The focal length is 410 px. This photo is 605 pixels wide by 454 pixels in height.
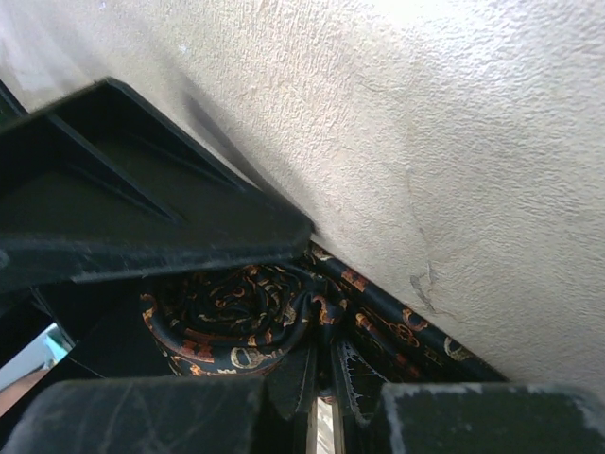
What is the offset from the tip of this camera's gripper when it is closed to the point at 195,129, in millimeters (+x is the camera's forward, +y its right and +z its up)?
(11, -48, 74)

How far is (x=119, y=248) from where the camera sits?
0.359 ft

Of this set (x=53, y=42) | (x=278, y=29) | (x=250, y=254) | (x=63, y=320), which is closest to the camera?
(x=278, y=29)

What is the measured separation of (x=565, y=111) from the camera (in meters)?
0.058

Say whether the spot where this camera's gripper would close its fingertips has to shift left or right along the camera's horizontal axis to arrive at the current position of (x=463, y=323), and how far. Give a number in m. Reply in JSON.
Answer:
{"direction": "right", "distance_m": 0.032}

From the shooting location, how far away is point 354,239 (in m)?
0.116

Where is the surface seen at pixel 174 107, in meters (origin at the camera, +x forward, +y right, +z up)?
(0.160, -0.048, 0.045)

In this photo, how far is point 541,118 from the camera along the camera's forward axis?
6.1 centimetres

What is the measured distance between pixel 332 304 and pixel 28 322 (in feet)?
0.411

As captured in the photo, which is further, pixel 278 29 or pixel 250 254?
pixel 250 254

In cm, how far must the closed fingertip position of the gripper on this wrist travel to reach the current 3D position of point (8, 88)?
46.9

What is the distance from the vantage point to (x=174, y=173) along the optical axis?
0.438 feet

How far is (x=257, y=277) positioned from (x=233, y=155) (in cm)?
4.3

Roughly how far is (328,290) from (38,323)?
0.405 feet

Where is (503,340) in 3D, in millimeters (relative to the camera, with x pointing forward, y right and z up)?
(92, 47, -26)

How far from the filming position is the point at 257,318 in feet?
0.439

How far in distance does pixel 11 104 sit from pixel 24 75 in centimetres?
13.9

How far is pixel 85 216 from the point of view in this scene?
0.119 meters

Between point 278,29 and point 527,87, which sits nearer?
point 527,87

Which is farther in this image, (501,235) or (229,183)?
(229,183)

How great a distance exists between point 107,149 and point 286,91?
67mm

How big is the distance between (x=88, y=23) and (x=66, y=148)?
8.7 centimetres

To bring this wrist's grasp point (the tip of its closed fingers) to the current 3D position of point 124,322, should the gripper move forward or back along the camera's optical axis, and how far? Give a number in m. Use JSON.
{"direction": "forward", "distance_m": 0.035}

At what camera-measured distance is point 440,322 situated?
10.7 cm

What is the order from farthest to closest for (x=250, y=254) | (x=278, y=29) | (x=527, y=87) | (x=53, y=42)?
(x=53, y=42)
(x=250, y=254)
(x=278, y=29)
(x=527, y=87)

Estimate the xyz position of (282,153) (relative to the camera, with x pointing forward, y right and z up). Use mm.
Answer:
(121, -6, 21)

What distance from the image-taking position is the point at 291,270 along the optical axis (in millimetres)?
135
